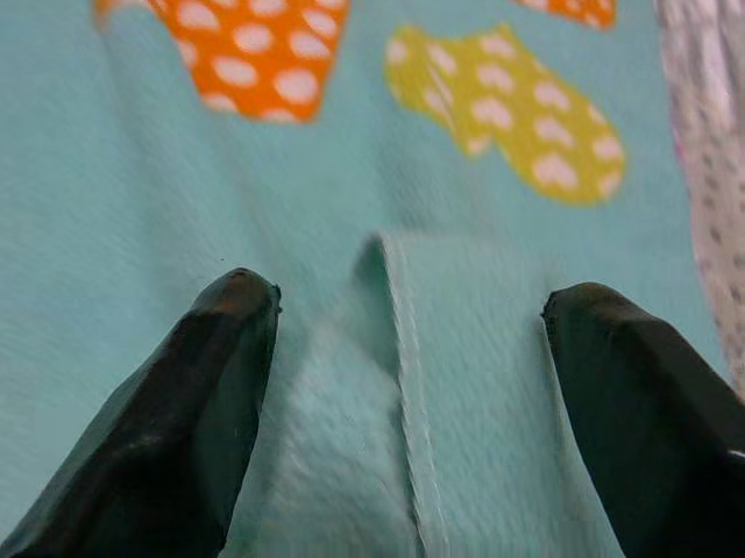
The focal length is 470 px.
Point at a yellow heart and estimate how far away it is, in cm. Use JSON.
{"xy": [512, 109], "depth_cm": 20.9}
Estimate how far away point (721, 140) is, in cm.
25.2
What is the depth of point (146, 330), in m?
0.117
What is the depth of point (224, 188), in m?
0.143
